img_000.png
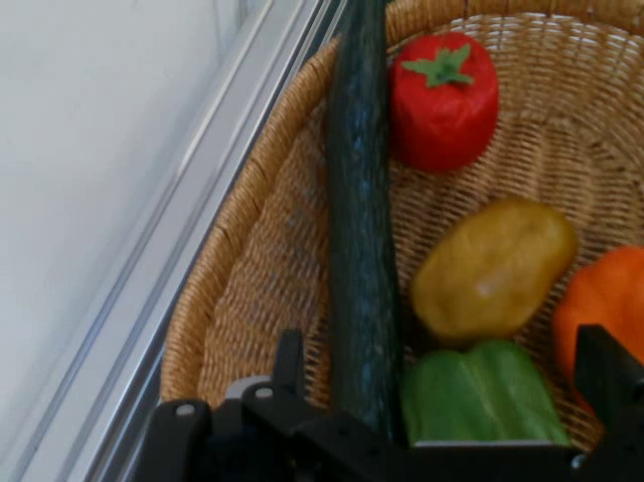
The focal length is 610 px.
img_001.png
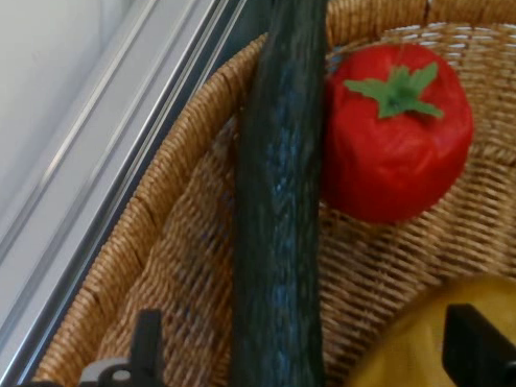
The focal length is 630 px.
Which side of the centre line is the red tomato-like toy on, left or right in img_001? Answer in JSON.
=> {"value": "right"}
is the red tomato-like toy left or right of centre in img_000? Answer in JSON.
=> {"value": "right"}
